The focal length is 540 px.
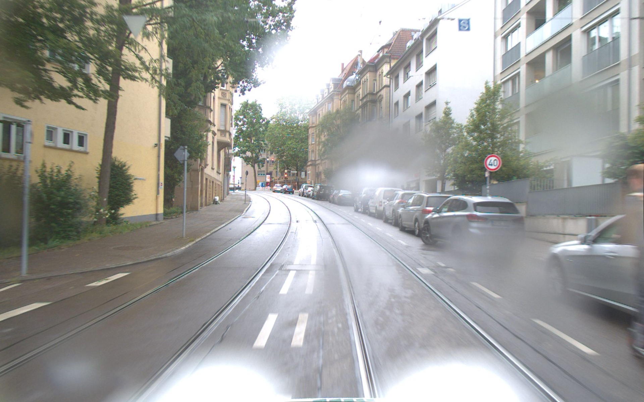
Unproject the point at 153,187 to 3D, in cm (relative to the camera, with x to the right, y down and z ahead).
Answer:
(-810, -46, 2527)

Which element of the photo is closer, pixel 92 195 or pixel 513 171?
pixel 92 195

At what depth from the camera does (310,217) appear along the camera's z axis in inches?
1218

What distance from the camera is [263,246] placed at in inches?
644

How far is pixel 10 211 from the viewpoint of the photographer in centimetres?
1371

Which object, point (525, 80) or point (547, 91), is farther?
point (525, 80)

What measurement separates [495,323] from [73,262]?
31.6 ft

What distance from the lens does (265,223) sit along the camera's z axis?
2665 centimetres

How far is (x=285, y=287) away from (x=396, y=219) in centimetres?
1791

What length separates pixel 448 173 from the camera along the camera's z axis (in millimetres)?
35464

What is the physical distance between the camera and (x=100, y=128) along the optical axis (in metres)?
21.9

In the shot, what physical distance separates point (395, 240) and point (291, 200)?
41.2 meters

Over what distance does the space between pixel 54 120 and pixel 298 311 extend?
16.1 metres

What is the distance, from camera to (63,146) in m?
20.2

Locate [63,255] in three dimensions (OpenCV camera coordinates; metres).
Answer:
(-6.43, 1.34, 13.21)

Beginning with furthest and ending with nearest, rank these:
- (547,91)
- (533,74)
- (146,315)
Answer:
(533,74), (547,91), (146,315)

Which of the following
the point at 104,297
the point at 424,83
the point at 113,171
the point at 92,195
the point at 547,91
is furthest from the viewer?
the point at 424,83

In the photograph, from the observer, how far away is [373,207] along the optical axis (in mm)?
34334

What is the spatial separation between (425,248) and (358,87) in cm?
6562

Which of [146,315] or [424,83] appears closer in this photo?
[146,315]

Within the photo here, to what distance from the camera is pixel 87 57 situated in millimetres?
13820

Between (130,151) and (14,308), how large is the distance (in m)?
17.2

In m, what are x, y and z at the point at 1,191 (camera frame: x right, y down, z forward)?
(-8.26, -0.16, 13.72)
